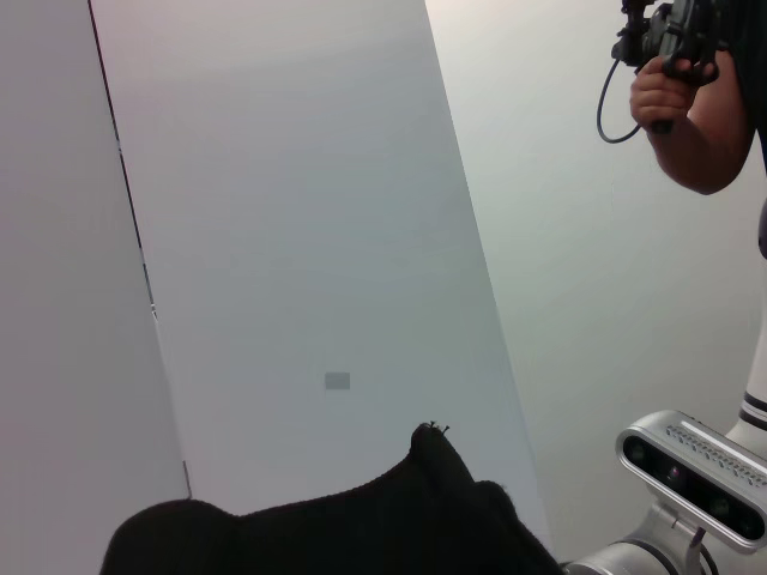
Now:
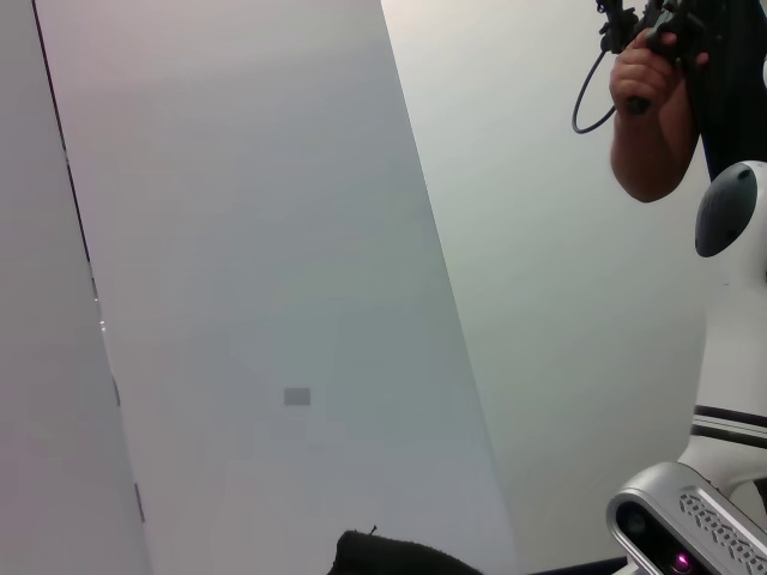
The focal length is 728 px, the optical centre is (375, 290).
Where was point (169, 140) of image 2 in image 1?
[216, 133]
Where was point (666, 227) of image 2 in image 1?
[710, 216]
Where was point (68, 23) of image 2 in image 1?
[121, 20]
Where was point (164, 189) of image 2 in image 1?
[211, 180]
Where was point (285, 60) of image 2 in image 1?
[328, 54]
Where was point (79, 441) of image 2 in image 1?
[132, 419]
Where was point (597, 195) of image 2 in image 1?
[638, 185]
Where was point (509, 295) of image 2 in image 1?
[548, 284]
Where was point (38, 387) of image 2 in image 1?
[95, 367]
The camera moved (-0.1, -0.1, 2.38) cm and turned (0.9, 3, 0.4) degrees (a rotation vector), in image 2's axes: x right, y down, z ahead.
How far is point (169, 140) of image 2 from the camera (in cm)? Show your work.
Match in image 1: (216, 133)
Lens distortion: small
Without the rotation = (216, 133) rotated by (-0.9, -3, -0.4) degrees = (175, 144)
Shift in x = 175 - 169 = 6 px, too small to triangulate
Estimated depth: about 85.1 cm
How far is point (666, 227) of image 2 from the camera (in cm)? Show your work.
Match in image 1: (710, 216)
Lens distortion: small
Without the rotation = (710, 216) rotated by (-0.9, -3, -0.4) degrees = (664, 227)
Shift in x = 664 - 666 = -2 px, too small to triangulate
Estimated depth: about 172.6 cm
